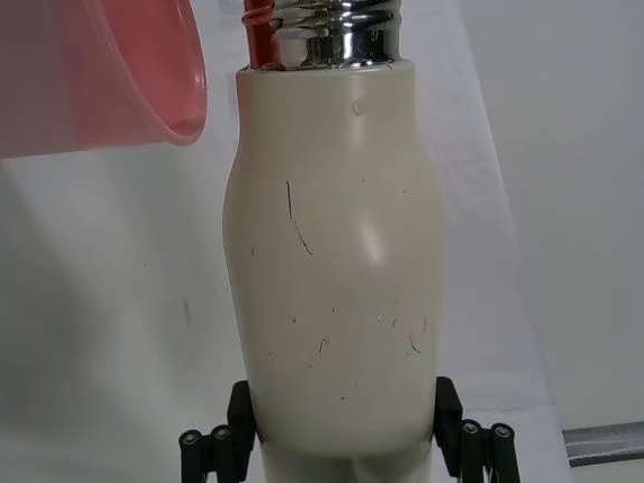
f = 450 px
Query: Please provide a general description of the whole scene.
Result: A cream-coloured bottle with dark scratches and a shiny metal threaded neck occupies the centre of the view, between two black gripper fingers. Part of a pink, cup-like object appears at the upper left, and a grey bar is visible at the right edge. The background is pale and plain.
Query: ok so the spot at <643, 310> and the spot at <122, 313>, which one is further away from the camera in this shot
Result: the spot at <643, 310>
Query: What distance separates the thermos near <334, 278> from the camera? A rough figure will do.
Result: 117 millimeters
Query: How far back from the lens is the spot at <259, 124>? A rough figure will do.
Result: 111 millimeters
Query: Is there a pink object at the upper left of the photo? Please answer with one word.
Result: Yes
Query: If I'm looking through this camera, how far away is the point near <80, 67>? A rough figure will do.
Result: 95 millimeters
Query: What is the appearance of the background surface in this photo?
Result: The background is a plain, whitish surface with some soft shadows.
